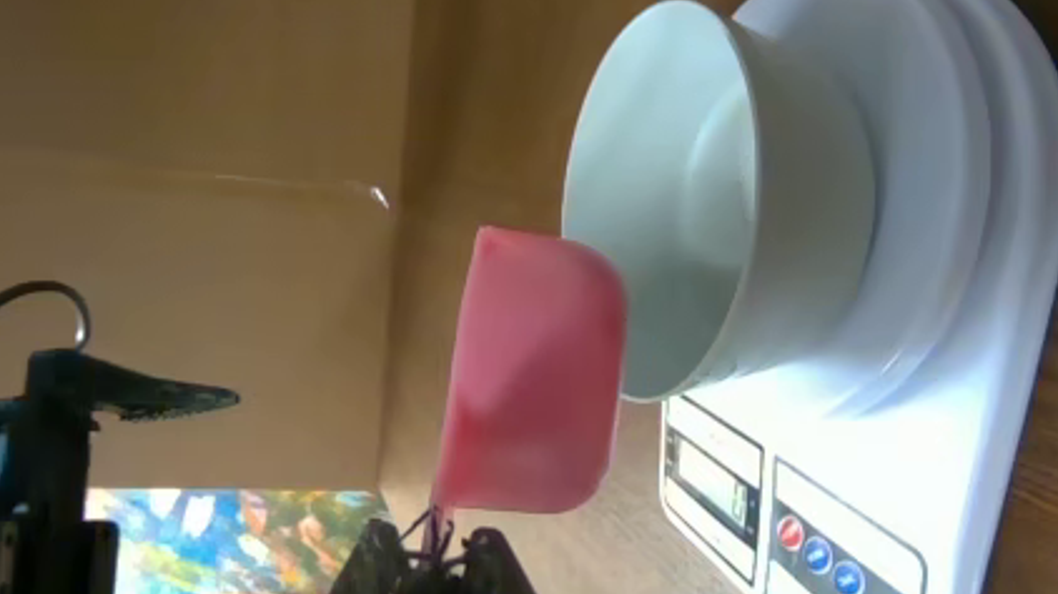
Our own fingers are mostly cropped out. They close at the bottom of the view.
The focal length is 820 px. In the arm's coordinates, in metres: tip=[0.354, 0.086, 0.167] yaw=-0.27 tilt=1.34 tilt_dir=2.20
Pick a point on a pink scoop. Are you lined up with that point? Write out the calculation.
Pink scoop: at (537, 362)
Where the gripper would land if lowered vertically: right of the picture
Gap right in the picture ≈ -0.001 m
Gap up in the picture ≈ 0.025 m
Picture right, in the arm's axes = (cos(yaw), sin(yaw)) = (cos(-0.27), sin(-0.27)) = (0.964, -0.267)
Picture up, in the arm's axes = (-sin(yaw), cos(yaw)) = (0.267, 0.964)
Move = gap right × picture right + gap up × picture up = -0.001 × (0.964, -0.267) + 0.025 × (0.267, 0.964) = (0.006, 0.024) m
New position = tip + move = (0.354, 0.086) + (0.006, 0.024) = (0.360, 0.110) m
Length of the move = √(0.006² + 0.024²) = 0.025 m
Lined up (within 0.02 m)? 0.025 ≥ 0.02, so no
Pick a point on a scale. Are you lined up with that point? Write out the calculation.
Scale: at (838, 457)
Where the gripper would land if lowered vertically: right of the picture
Gap right in the picture ≈ -0.115 m
Gap up in the picture ≈ 0.014 m
Picture right, in the arm's axes = (cos(yaw), sin(yaw)) = (cos(-0.27), sin(-0.27)) = (0.964, -0.267)
Picture up, in the arm's axes = (-sin(yaw), cos(yaw)) = (0.267, 0.964)
Move = gap right × picture right + gap up × picture up = -0.115 × (0.964, -0.267) + 0.014 × (0.267, 0.964) = (-0.107, 0.044) m
New position = tip + move = (0.354, 0.086) + (-0.107, 0.044) = (0.247, 0.130) m
Length of the move = √((-0.107)² + 0.044²) = 0.116 m
Lined up (within 0.02 m)? 0.116 ≥ 0.02, so no
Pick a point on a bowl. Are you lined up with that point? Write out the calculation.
Bowl: at (720, 166)
Where the gripper would land if lowered vertically: right of the picture
Gap right in the picture ≈ -0.134 m
Gap up in the picture ≈ 0.112 m
Picture right, in the arm's axes = (cos(yaw), sin(yaw)) = (cos(-0.27), sin(-0.27)) = (0.964, -0.267)
Picture up, in the arm's axes = (-sin(yaw), cos(yaw)) = (0.267, 0.964)
Move = gap right × picture right + gap up × picture up = -0.134 × (0.964, -0.267) + 0.112 × (0.267, 0.964) = (-0.099, 0.144) m
New position = tip + move = (0.354, 0.086) + (-0.099, 0.144) = (0.255, 0.230) m
Length of the move = √((-0.099)² + 0.144²) = 0.175 m
Lined up (within 0.02 m)? 0.175 ≥ 0.02, so no
